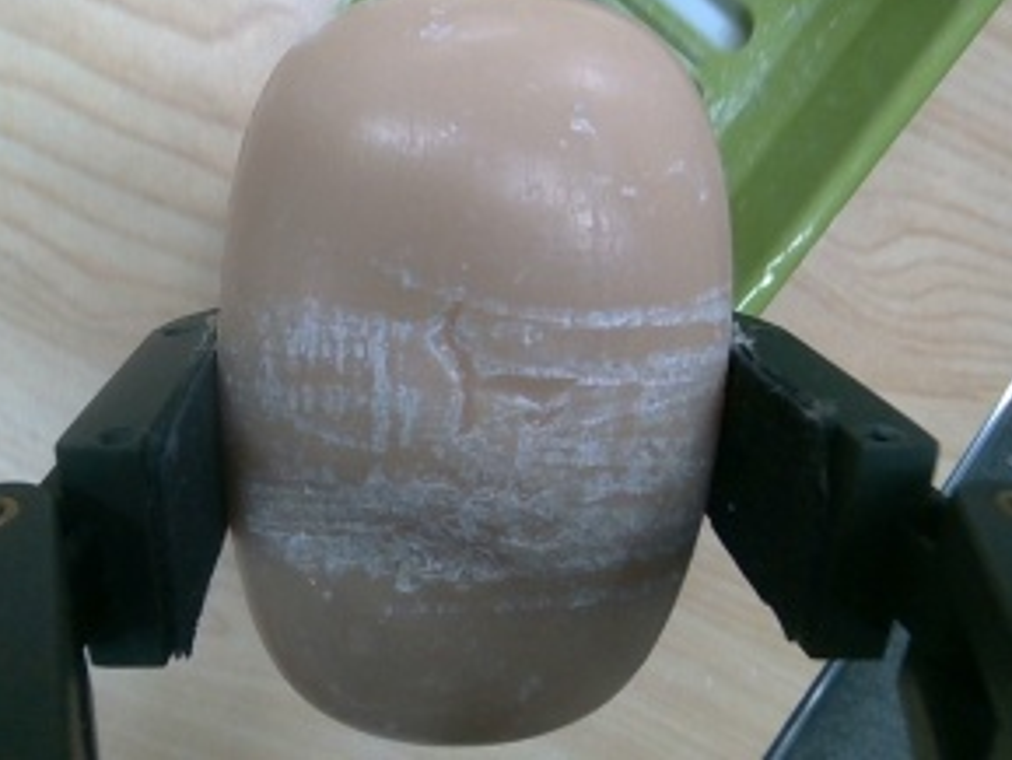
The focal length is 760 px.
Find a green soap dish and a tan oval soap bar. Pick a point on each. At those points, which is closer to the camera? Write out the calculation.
Green soap dish: at (821, 15), depth ≈ 15.2 cm
Tan oval soap bar: at (474, 316), depth ≈ 6.9 cm
Compare the depths: 6.9 < 15.2
Closer: tan oval soap bar
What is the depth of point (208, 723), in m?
0.188
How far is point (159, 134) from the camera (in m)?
0.152
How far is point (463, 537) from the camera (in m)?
0.076
